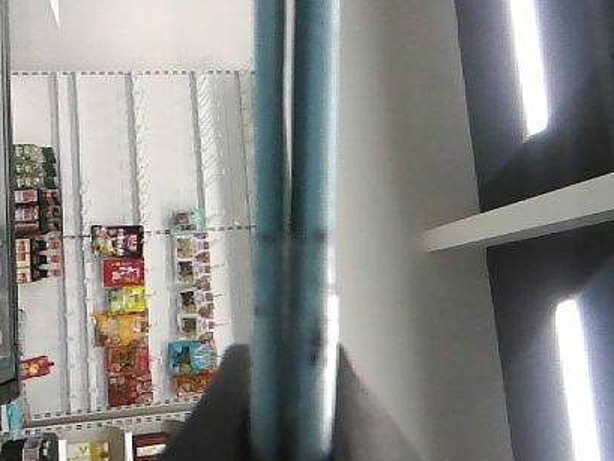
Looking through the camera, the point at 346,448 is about 9.1 cm away.
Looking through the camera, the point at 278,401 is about 9.3 cm away.
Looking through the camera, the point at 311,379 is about 9.6 cm away.
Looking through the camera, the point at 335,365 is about 10.1 cm away.
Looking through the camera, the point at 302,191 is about 9.4 cm away.
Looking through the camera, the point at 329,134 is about 9.5 cm away.
